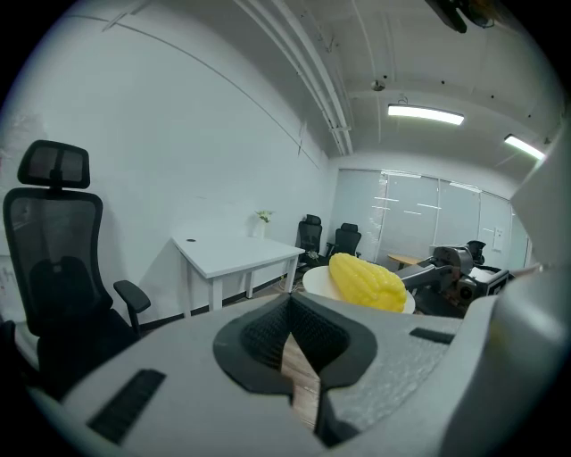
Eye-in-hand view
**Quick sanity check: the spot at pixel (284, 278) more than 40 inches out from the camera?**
Yes.

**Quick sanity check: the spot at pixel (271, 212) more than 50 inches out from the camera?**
Yes.

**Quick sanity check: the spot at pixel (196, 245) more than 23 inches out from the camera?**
Yes.

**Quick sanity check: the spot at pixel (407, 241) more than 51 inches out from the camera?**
Yes.

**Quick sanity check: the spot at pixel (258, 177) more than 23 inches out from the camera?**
Yes.

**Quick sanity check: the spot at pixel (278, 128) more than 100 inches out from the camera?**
No.

